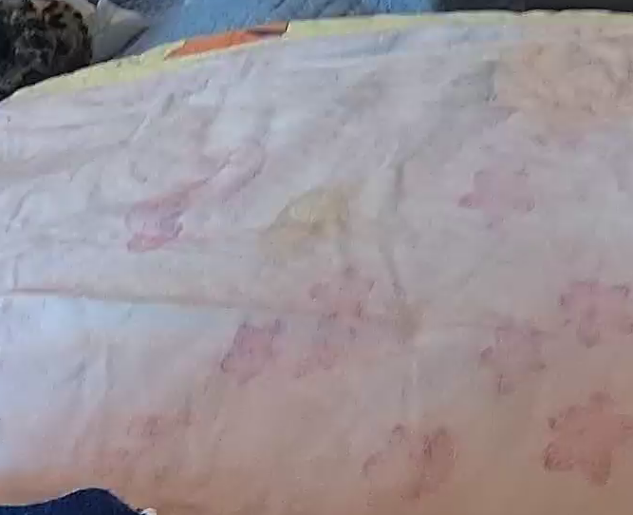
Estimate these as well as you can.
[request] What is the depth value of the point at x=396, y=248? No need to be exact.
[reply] About 0.23 meters
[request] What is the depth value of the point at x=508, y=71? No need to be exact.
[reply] About 0.30 meters
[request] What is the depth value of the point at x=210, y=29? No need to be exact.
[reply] About 0.57 meters
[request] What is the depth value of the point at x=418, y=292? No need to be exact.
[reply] About 0.21 meters
